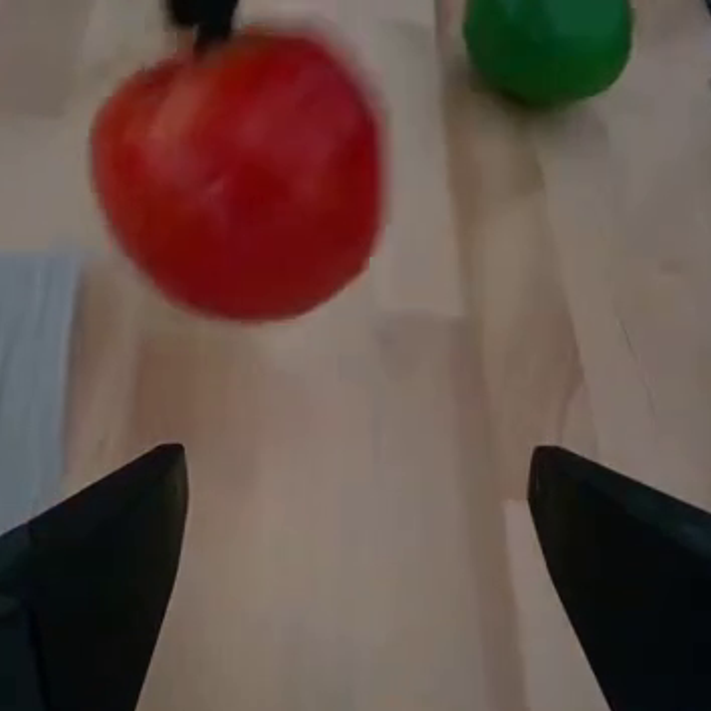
the red fruit at (235, 143) camera depth - 148 mm
the red fruit at (235, 143) width estimate - 71 mm
